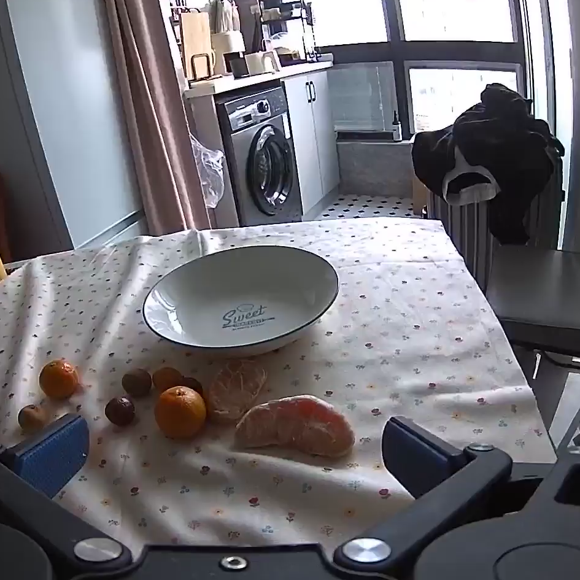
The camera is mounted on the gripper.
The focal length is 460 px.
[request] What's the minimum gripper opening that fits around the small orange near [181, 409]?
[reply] 1.6 in
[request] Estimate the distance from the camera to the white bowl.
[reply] 19.5 in
